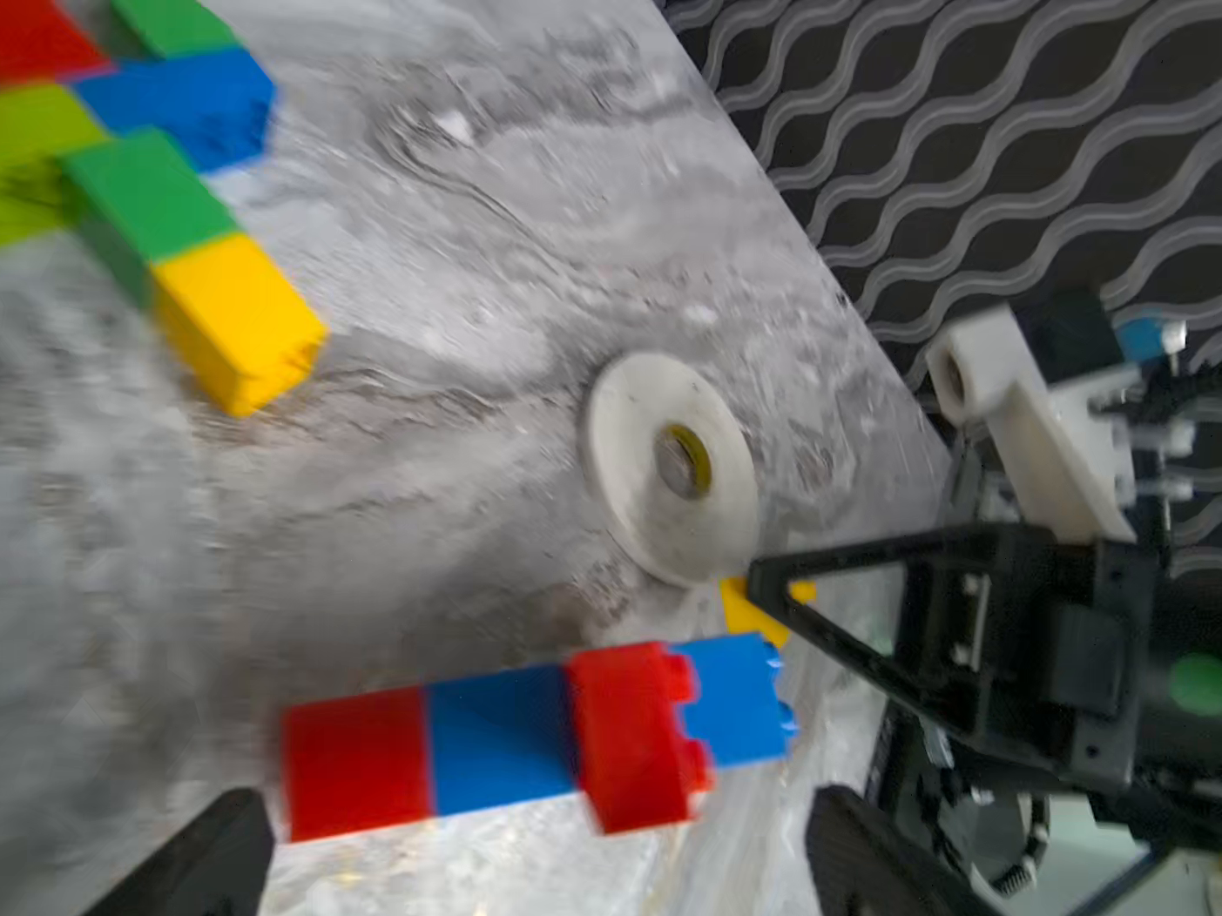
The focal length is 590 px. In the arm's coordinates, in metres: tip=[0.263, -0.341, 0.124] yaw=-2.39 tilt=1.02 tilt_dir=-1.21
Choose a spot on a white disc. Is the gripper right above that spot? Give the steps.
White disc: pixel (687, 531)
Spot straight below the gripper: (394, 811)
Offset right in the picture ≈ 0.147 m
Offset up in the picture ≈ 0.113 m
Picture right, in the arm's axes = (cos(yaw), sin(yaw)) = (cos(-2.39), sin(-2.39)) = (-0.731, -0.683)
Picture up, in the arm's axes = (-sin(yaw), cos(yaw)) = (0.683, -0.731)
Move = offset right × picture right + offset up × picture up = 0.147 × (-0.731, -0.683) + 0.113 × (0.683, -0.731) = (-0.030, -0.183) m
Goal = tip + move = (0.263, -0.341) + (-0.030, -0.183) = (0.233, -0.524) m
Distance to move = √((-0.030)² + (-0.183)²) = 0.185 m
Lined up (within 0.02 m)? 0.185 ≥ 0.02, so no
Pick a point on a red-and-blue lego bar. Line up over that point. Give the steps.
Red-and-blue lego bar: pixel (623, 724)
Spot straight below the gripper: (394, 811)
Offset right in the picture ≈ 0.020 m
Offset up in the picture ≈ 0.016 m
Picture right, in the arm's axes = (cos(yaw), sin(yaw)) = (cos(-2.39), sin(-2.39)) = (-0.731, -0.683)
Picture up, in the arm's axes = (-sin(yaw), cos(yaw)) = (0.683, -0.731)
Move = offset right × picture right + offset up × picture up = 0.020 × (-0.731, -0.683) + 0.016 × (0.683, -0.731) = (-0.004, -0.025) m
Goal = tip + move = (0.263, -0.341) + (-0.004, -0.025) = (0.259, -0.366) m
Distance to move = √((-0.004)² + (-0.025)²) = 0.025 m
Lined up already (within 0.02 m)? 0.025 ≥ 0.02, so no
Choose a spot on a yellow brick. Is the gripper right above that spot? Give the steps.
Yellow brick: pixel (239, 324)
Spot straight below the gripper: (394, 811)
Offset right in the picture ≈ -0.061 m
Offset up in the picture ≈ 0.125 m
Picture right, in the arm's axes = (cos(yaw), sin(yaw)) = (cos(-2.39), sin(-2.39)) = (-0.731, -0.683)
Picture up, in the arm's axes = (-sin(yaw), cos(yaw)) = (0.683, -0.731)
Move = offset right × picture right + offset up × picture up = -0.061 × (-0.731, -0.683) + 0.125 × (0.683, -0.731) = (0.130, -0.050) m
Goal = tip + move = (0.263, -0.341) + (0.130, -0.050) = (0.393, -0.391) m
Distance to move = √(0.130² + (-0.050)²) = 0.139 m
Lined up (within 0.02 m)? 0.139 ≥ 0.02, so no
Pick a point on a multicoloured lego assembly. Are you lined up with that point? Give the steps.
Multicoloured lego assembly: pixel (83, 143)
Spot straight below the gripper: (394, 811)
Offset right in the picture ≈ -0.111 m
Offset up in the picture ≈ 0.164 m
Picture right, in the arm's axes = (cos(yaw), sin(yaw)) = (cos(-2.39), sin(-2.39)) = (-0.731, -0.683)
Picture up, in the arm's axes = (-sin(yaw), cos(yaw)) = (0.683, -0.731)
Move = offset right × picture right + offset up × picture up = -0.111 × (-0.731, -0.683) + 0.164 × (0.683, -0.731) = (0.193, -0.044) m
Goal = tip + move = (0.263, -0.341) + (0.193, -0.044) = (0.456, -0.385) m
Distance to move = √(0.193² + (-0.044)²) = 0.198 m
Lined up (within 0.02 m)? 0.198 ≥ 0.02, so no
